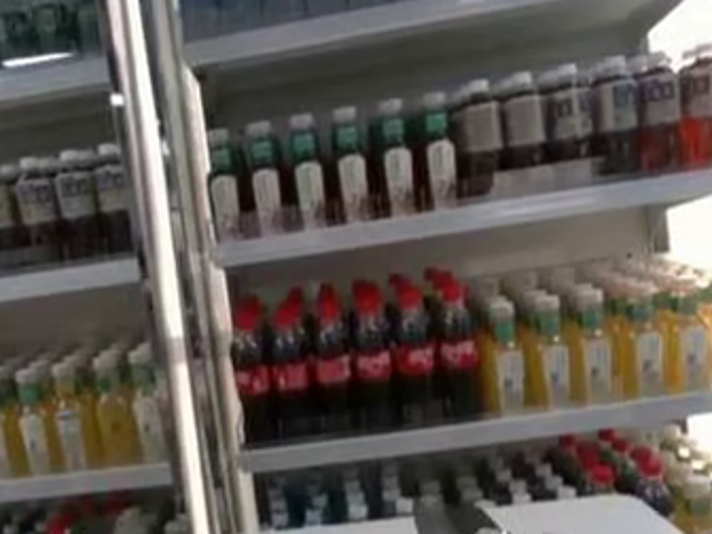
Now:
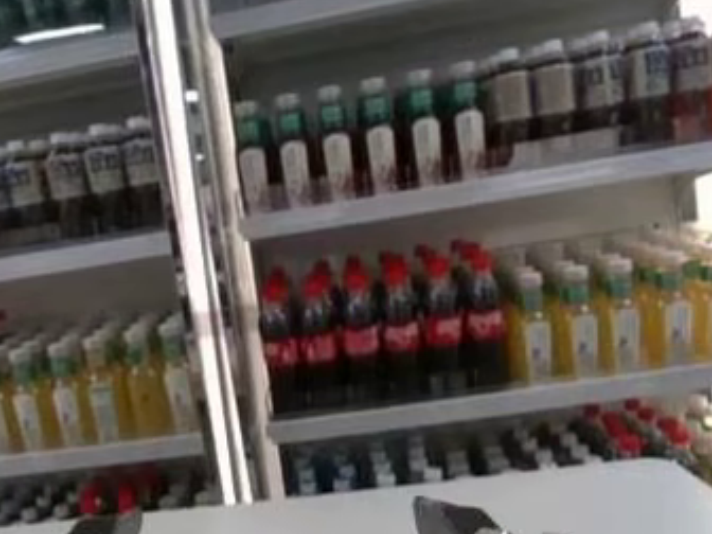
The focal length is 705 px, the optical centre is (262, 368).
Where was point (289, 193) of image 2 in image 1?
[261, 221]
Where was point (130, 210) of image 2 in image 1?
[102, 236]
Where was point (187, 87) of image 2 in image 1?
[158, 114]
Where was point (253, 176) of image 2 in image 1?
[224, 204]
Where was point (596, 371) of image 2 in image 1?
[569, 402]
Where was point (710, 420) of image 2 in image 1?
[684, 451]
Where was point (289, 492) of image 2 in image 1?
[262, 522]
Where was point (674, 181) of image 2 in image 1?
[645, 212]
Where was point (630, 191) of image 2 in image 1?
[602, 222]
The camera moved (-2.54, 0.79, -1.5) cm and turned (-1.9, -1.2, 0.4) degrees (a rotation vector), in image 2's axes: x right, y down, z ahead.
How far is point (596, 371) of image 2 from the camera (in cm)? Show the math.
Same point in image 1: (569, 402)
Lens distortion: small
Without the rotation = (569, 402) rotated by (1.9, 1.2, -0.4) degrees = (587, 377)
Disparity in x = 587 - 596 = -9 px, too small to triangulate
Depth by eye ≈ 117.4 cm
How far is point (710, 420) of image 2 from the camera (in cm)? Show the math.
Same point in image 1: (684, 451)
Lens distortion: small
Without the rotation = (684, 451) rotated by (1.9, 1.2, -0.4) degrees = (703, 425)
Disparity in x = 703 - 710 = -7 px, too small to triangulate
Depth by eye ≈ 131.0 cm
